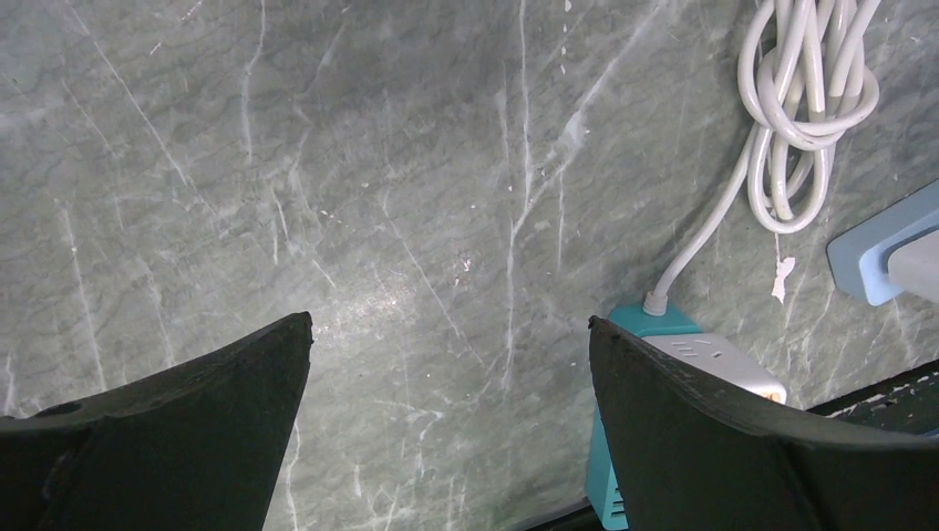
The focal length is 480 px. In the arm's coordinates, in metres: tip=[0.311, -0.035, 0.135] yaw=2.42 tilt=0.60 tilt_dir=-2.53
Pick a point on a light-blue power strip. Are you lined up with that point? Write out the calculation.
Light-blue power strip: at (608, 502)
Going straight down, the gripper lands at: (422, 232)
Offset right in the image ≈ 0.121 m
Offset up in the image ≈ -0.187 m
Image right, in the arm's axes = (cos(yaw), sin(yaw)) = (cos(2.42), sin(2.42)) = (-0.751, 0.661)
Image up, in the arm's axes = (-sin(yaw), cos(yaw)) = (-0.661, -0.751)
Move = offset right × image right + offset up × image up = 0.121 × (-0.751, 0.661) + (-0.187) × (-0.661, -0.751) = (0.033, 0.220) m
New position = tip + move = (0.311, -0.035) + (0.033, 0.220) = (0.344, 0.185) m
Distance to move = √(0.033² + 0.220²) = 0.222 m
Lined up (within 0.02 m)? 0.222 ≥ 0.02, so no
